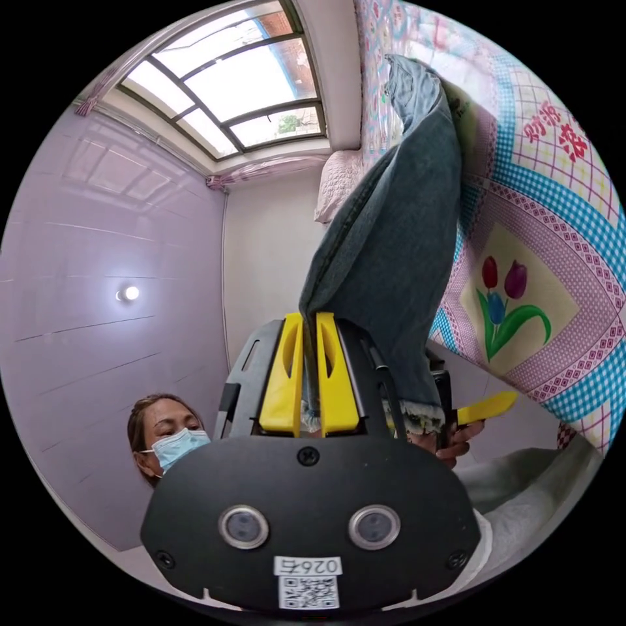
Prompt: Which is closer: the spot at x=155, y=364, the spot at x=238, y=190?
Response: spot at x=155, y=364

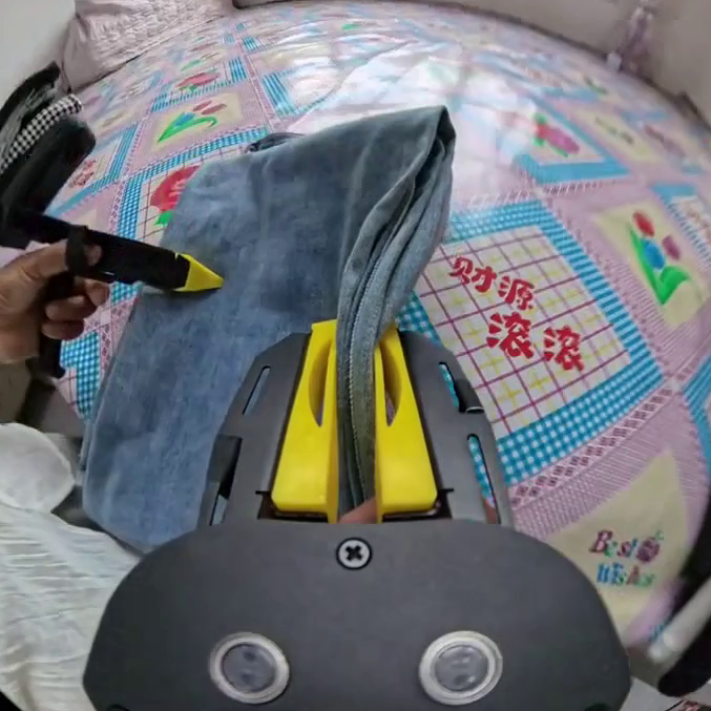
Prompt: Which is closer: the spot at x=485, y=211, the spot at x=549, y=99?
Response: spot at x=485, y=211

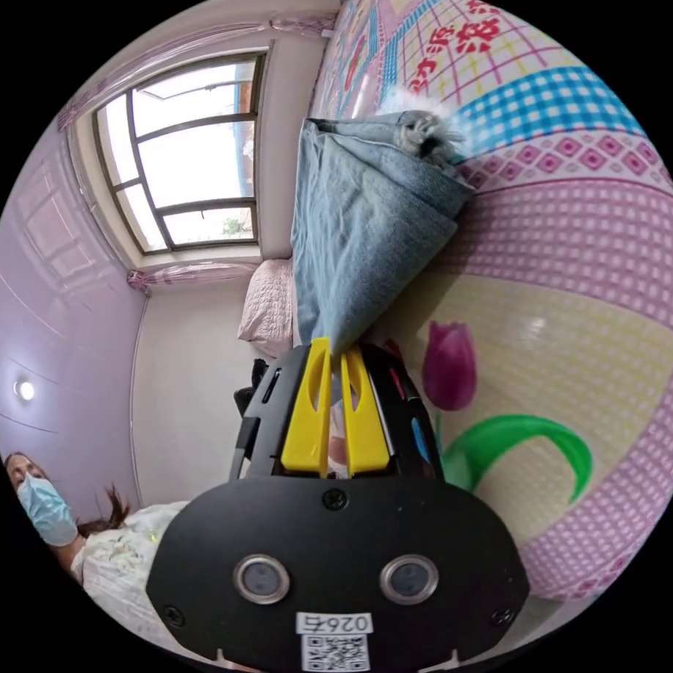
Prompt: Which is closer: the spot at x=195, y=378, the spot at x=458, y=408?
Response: spot at x=458, y=408

